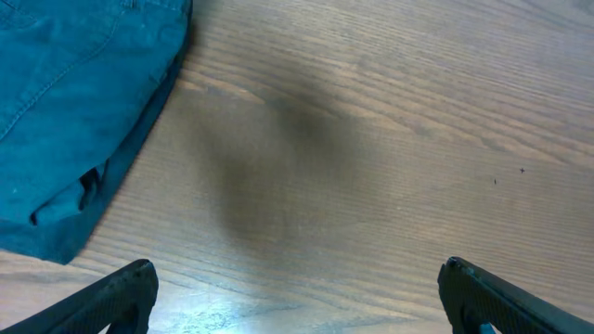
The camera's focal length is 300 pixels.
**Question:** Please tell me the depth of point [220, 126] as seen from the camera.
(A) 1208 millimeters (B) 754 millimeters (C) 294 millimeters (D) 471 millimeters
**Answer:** (C) 294 millimeters

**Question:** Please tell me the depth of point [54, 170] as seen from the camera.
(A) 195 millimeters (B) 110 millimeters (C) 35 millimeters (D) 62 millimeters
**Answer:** (A) 195 millimeters

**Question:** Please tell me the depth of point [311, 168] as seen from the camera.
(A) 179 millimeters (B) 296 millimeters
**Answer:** (B) 296 millimeters

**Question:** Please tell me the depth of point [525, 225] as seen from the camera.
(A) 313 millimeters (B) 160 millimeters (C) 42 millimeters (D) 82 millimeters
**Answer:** (A) 313 millimeters

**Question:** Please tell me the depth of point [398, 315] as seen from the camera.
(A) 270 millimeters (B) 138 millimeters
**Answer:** (A) 270 millimeters

